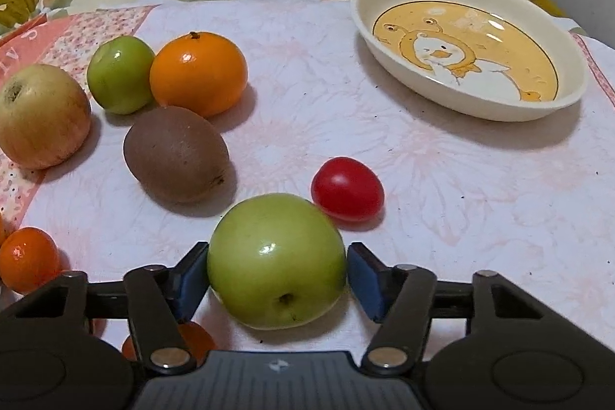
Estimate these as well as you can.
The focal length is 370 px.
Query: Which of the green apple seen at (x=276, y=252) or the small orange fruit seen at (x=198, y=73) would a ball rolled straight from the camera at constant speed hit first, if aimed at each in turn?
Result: the green apple
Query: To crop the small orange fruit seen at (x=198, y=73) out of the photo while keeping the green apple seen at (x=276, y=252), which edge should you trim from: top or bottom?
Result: top
